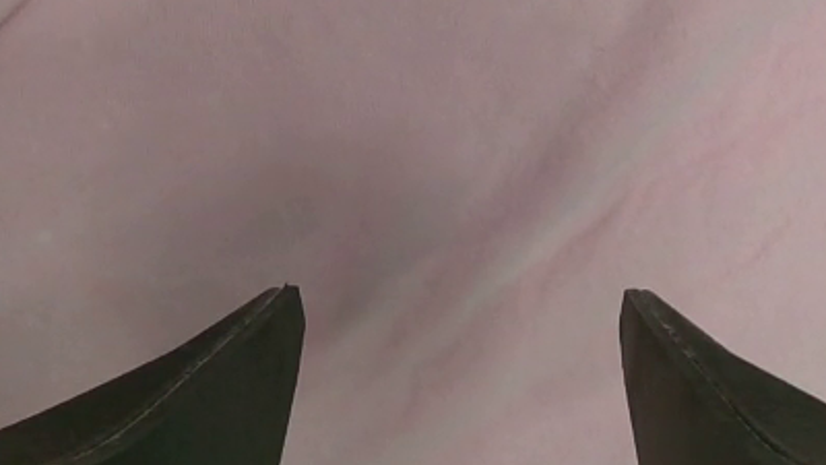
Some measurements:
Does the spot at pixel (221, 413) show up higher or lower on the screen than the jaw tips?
lower

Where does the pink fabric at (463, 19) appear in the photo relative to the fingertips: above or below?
above

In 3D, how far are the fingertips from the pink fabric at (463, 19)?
5.9 cm

